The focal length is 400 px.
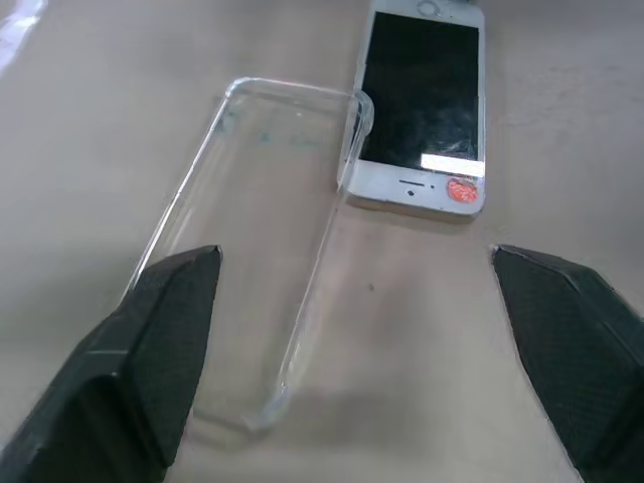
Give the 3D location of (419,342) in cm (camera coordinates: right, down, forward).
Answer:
(3.0, 3.1, 12.4)

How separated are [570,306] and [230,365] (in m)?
0.091

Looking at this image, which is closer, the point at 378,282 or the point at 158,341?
the point at 158,341

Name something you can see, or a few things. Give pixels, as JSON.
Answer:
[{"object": "clear plastic phone case", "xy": [267, 232]}]

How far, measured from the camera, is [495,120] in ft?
0.551

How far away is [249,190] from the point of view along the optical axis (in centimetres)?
14.8

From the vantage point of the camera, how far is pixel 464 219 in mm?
144

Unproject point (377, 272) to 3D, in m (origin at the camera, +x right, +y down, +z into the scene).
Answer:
(0.019, 0.010, 0.135)

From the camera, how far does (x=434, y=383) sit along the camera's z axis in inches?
4.65

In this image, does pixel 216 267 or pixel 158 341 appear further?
pixel 216 267

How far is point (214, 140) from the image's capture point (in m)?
0.158

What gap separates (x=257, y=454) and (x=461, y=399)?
0.198 feet

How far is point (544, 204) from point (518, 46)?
0.088 meters

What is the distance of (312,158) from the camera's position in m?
0.156

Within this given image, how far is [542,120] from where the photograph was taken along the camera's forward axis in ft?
0.550

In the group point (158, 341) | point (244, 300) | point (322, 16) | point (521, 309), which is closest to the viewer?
point (158, 341)

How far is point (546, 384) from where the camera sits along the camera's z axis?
76mm

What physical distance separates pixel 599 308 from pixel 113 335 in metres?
0.079
